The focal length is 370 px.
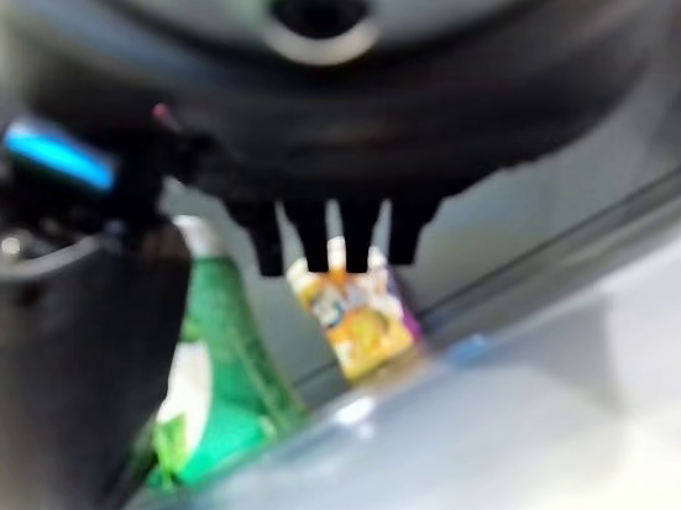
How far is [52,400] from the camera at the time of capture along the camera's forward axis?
0.214ft

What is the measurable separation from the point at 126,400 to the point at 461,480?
0.213ft

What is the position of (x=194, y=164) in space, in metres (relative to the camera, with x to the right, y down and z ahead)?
(-0.023, -0.014, 0.062)

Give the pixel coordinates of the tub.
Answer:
[208, 384]

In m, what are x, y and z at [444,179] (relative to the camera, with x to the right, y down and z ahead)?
(0.018, -0.013, 0.064)

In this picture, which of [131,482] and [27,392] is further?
[131,482]

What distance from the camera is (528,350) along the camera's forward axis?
6.3cm

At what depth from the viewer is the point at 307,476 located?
7.8 cm

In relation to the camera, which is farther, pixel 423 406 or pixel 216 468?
pixel 216 468

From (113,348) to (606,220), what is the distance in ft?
0.877

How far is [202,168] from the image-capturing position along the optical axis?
62 mm

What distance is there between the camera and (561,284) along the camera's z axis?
0.228ft

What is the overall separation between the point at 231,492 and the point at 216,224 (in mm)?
260

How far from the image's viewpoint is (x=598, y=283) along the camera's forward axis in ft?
0.199

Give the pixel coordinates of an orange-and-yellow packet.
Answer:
(359, 316)

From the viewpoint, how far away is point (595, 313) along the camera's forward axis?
0.060 meters

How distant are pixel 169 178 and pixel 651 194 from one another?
0.270m

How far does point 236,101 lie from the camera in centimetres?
5.2
